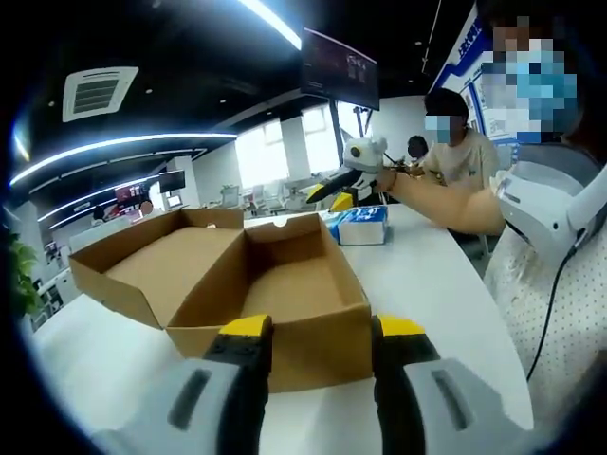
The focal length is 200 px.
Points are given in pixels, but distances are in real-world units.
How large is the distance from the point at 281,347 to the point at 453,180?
1020 millimetres

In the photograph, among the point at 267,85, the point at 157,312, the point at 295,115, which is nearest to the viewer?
the point at 157,312

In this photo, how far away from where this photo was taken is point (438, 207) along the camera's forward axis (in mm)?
397

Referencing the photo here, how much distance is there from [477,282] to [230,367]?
1.036 feet

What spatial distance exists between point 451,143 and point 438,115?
0.175 m

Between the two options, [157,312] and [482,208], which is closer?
[157,312]

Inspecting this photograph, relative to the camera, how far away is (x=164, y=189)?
2506mm

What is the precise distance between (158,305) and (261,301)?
0.548ft

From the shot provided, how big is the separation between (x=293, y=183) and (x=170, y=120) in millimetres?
3004

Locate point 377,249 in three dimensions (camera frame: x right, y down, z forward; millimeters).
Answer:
(126, 40, 409)

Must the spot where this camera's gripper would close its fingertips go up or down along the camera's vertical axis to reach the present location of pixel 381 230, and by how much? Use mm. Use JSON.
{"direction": "up", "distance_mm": 50}

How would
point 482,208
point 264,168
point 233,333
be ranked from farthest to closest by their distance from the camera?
point 264,168 → point 482,208 → point 233,333

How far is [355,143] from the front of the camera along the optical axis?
0.362m

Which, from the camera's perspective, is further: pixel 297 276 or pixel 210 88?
pixel 210 88

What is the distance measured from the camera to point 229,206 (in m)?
2.959

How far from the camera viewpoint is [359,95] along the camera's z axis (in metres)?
0.838

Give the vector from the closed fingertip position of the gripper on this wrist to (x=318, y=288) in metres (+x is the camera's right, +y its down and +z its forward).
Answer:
(0.003, 0.035, 0.163)

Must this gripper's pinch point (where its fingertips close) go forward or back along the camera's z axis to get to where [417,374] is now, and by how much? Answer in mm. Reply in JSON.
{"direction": "back", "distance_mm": 72}

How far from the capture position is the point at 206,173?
204.30 inches

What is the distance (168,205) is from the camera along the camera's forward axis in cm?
266.4

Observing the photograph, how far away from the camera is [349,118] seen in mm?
3455

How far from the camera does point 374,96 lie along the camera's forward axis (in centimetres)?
90.6

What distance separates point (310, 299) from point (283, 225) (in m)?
0.159

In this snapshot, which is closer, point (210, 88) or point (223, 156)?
point (210, 88)

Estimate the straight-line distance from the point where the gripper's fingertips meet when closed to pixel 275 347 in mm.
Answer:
39

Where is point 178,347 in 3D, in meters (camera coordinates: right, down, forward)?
(-0.110, 0.092, 0.109)

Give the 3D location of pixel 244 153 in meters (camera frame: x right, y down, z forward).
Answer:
(-1.990, -2.094, 4.872)
